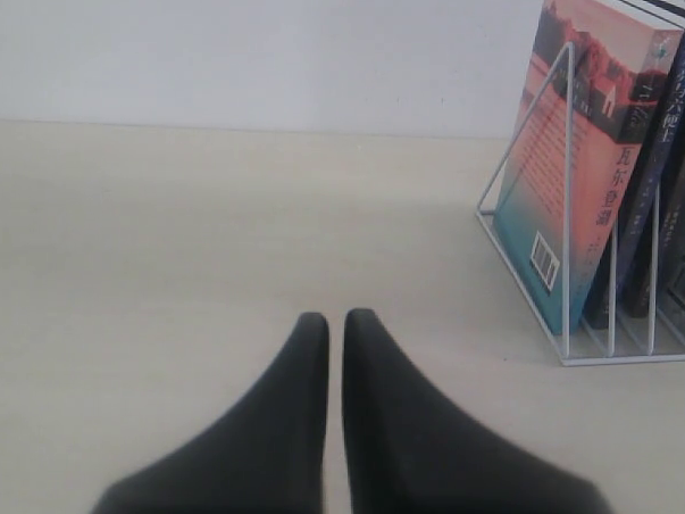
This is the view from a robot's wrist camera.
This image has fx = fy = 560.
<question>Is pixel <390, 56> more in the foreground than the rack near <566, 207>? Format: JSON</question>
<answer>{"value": false}</answer>
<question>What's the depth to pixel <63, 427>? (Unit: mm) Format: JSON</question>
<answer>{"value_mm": 331}</answer>
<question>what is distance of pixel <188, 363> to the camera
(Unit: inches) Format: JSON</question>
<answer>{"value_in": 15}</answer>
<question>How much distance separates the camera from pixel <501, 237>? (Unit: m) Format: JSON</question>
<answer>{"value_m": 0.50}</answer>
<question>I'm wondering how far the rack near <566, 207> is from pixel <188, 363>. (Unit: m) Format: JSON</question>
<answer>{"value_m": 0.28}</answer>
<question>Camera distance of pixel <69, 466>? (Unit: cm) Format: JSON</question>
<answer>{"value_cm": 31}</answer>
